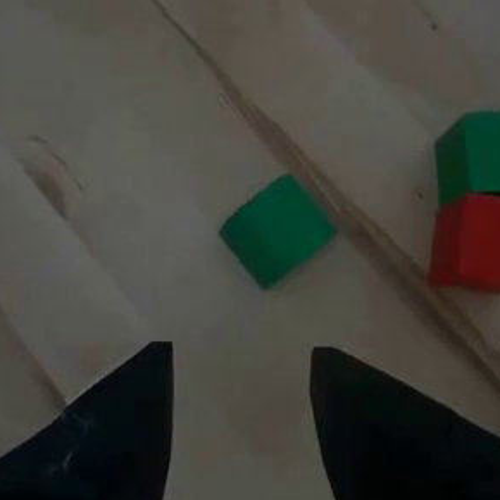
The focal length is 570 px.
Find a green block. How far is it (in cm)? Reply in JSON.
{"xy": [276, 231], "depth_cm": 21.4}
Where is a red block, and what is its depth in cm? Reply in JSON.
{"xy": [490, 228], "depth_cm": 19.6}
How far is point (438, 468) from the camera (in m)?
0.062
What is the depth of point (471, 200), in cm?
19.8
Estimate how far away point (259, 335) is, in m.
0.228
